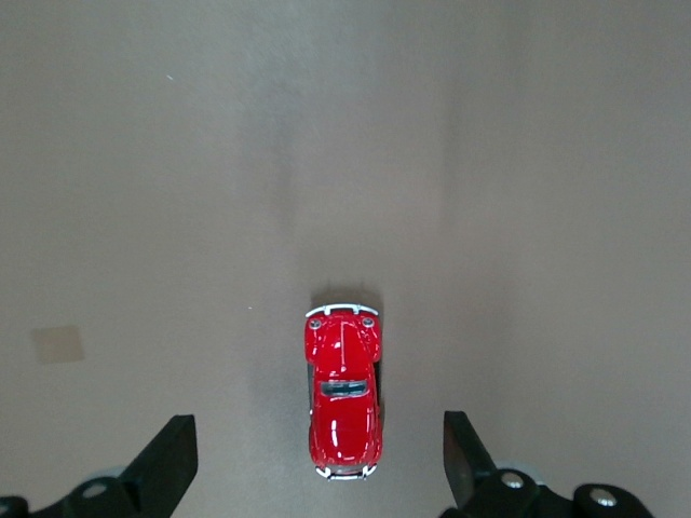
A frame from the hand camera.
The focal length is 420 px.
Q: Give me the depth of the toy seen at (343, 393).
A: Around 23.9 centimeters.
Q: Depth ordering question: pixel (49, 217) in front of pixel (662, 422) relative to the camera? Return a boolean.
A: True
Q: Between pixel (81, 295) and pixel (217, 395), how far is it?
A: Around 10.3 centimeters.
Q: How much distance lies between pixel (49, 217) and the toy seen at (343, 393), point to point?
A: Around 20.1 centimeters.
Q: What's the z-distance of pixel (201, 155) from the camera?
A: Around 24.1 centimeters.
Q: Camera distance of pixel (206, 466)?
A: Around 27.6 centimeters.
